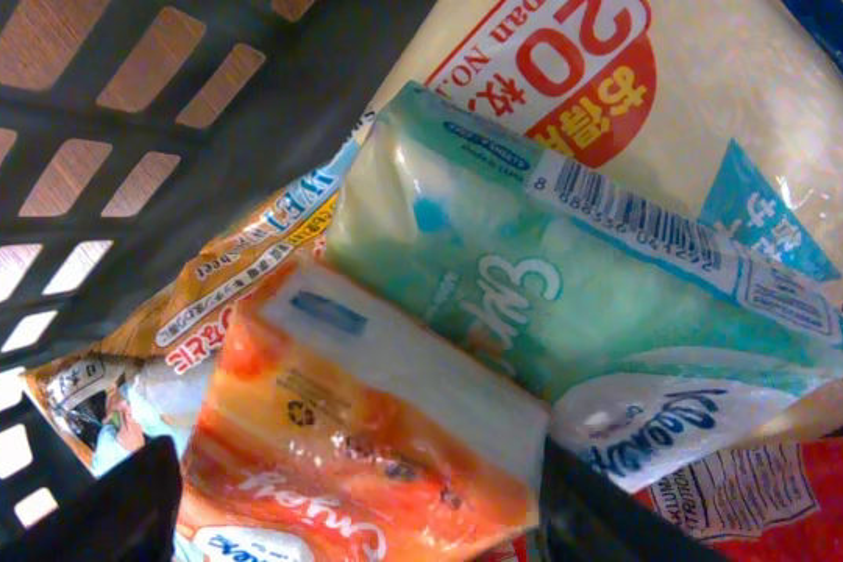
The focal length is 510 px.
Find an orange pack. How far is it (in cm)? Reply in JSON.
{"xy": [367, 408], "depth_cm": 7.4}
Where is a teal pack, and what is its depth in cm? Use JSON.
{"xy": [556, 297], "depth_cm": 7.8}
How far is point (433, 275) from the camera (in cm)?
8.4
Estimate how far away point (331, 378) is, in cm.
7.5
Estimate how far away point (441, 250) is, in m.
0.08
